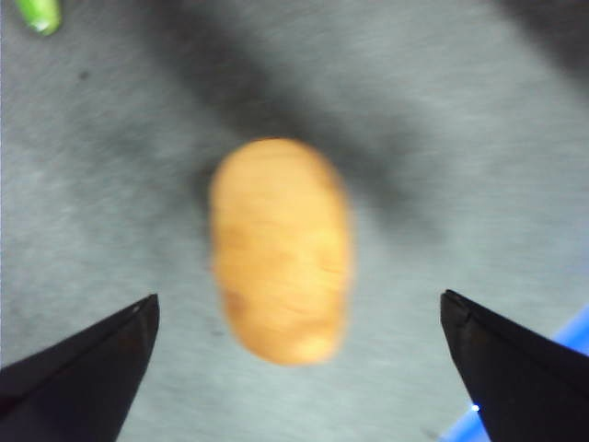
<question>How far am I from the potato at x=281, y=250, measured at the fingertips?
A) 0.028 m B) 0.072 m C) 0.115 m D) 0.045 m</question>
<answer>A) 0.028 m</answer>
